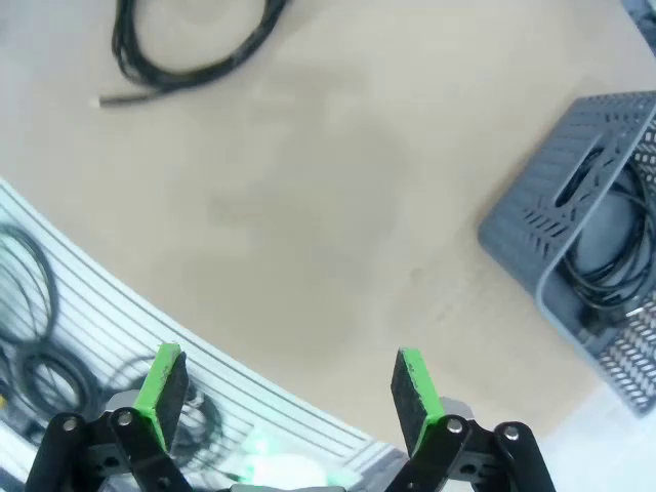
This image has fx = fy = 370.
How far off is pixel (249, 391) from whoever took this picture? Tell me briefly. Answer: Somewhere near 56.7 cm.
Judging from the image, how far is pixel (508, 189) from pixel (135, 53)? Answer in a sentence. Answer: It comes to 36.4 cm.
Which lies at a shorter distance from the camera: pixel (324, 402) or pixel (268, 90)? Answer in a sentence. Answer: Pixel (268, 90) is the nearer one.
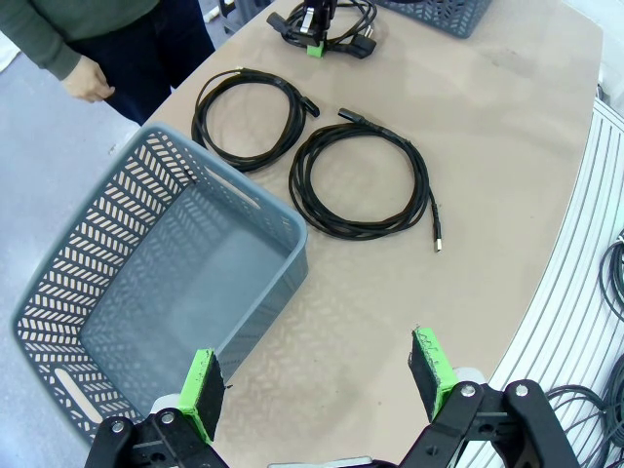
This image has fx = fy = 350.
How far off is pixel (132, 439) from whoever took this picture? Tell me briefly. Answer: Somewhere near 8.2 cm.
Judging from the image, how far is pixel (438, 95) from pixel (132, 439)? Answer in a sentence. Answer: It comes to 51.9 cm.
